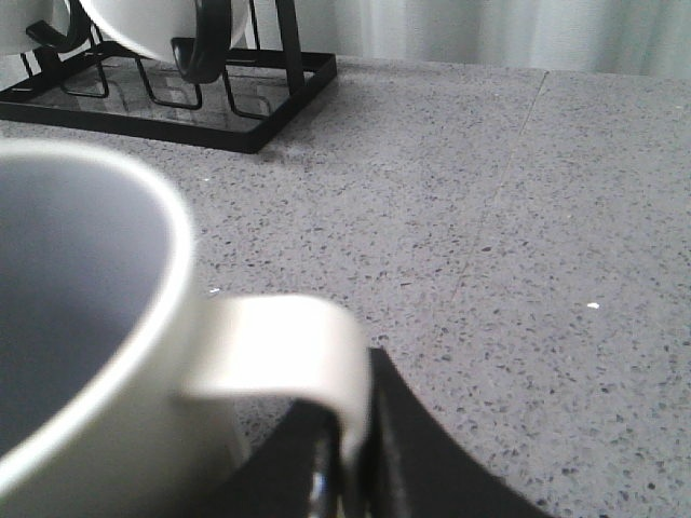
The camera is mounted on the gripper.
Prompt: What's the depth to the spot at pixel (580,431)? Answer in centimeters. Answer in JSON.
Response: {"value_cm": 15.3}

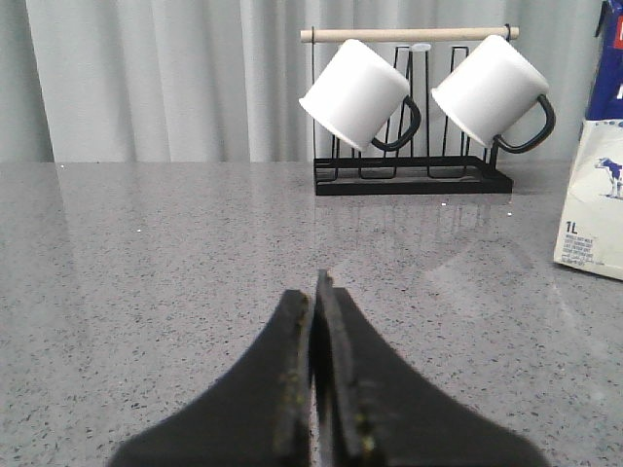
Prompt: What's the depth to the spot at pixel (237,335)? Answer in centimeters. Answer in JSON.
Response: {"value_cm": 29.3}

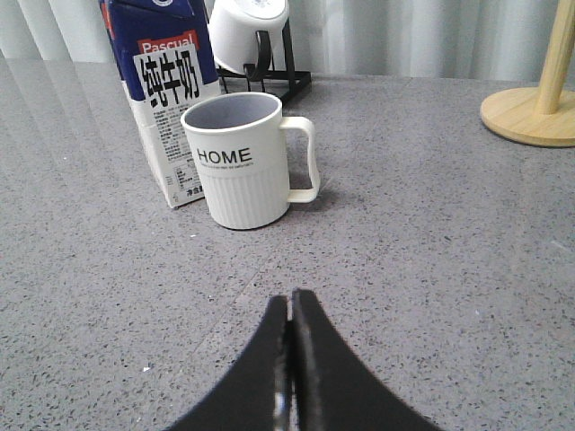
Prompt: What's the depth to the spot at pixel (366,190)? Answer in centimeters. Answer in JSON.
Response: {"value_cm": 40.6}

